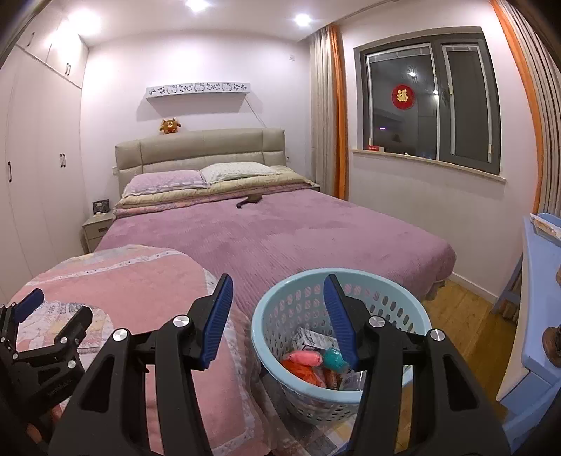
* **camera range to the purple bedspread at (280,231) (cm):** 103.6
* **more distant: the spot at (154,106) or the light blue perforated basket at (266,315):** spot at (154,106)
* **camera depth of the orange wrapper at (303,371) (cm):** 28.5
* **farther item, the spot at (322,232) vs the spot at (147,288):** spot at (322,232)
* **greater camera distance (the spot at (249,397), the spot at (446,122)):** spot at (446,122)
